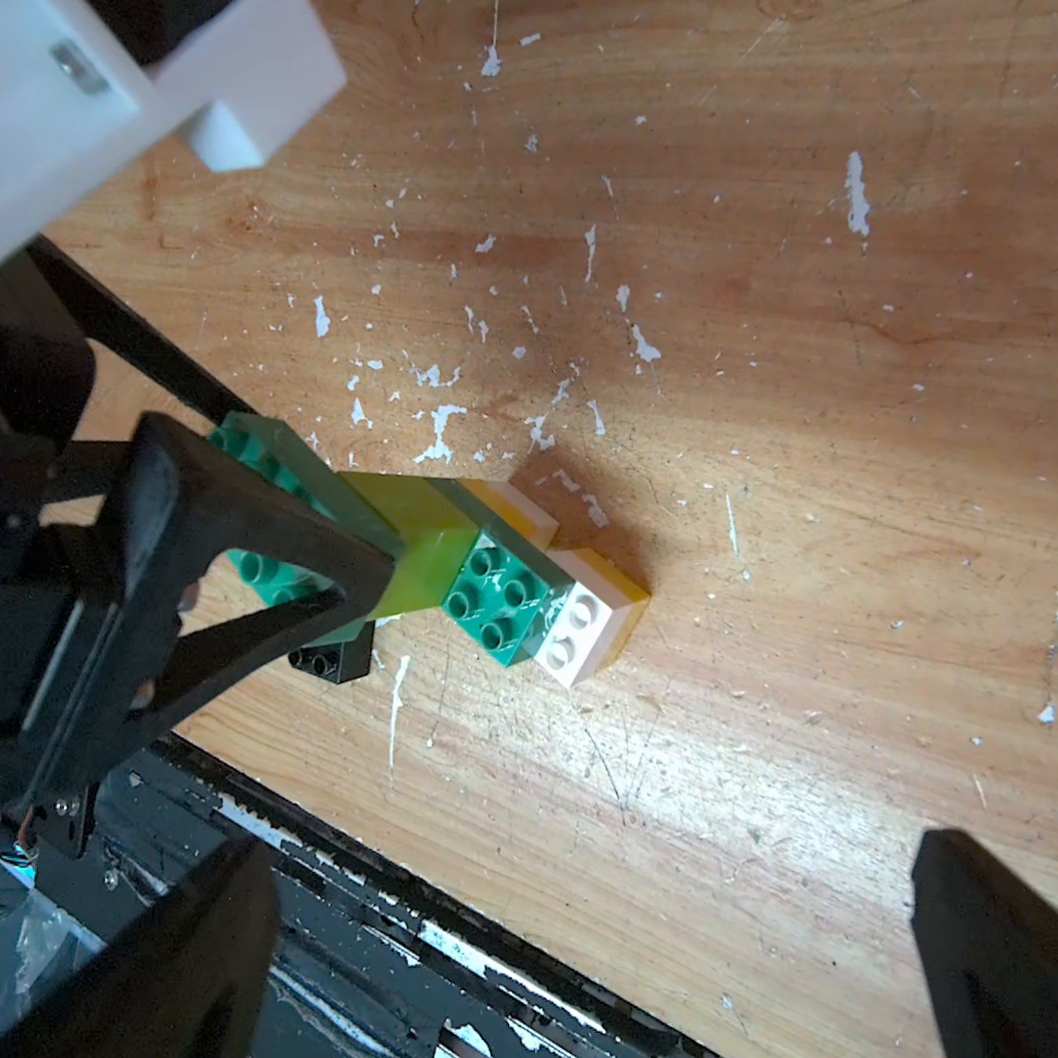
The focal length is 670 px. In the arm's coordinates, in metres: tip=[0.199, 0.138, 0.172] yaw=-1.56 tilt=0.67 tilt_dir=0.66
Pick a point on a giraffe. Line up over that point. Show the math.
Giraffe: pixel (495, 577)
Spot straight below the gripper: (791, 665)
Gap right in the picture: about -0.087 m
Gap up in the picture: about 0.029 m
Picture right, in the arm's axes = (cos(yaw), sin(yaw)) = (cos(-1.56), sin(-1.56)) = (0.011, -1.000)
Picture up, in the arm's axes = (-sin(yaw), cos(yaw)) = (1.000, 0.011)
Move = gap right * picture right + gap up * picture up = -0.087 * (0.011, -1.000) + 0.029 * (1.000, 0.011) = (0.028, 0.087) m
New position = tip + move = (0.199, 0.138) + (0.028, 0.087) = (0.227, 0.225) m
Length of the move = sqrt(0.028^2 + 0.087^2) = 0.091 m
Already lined up (within 0.02 m)? 0.091 >= 0.02, so no
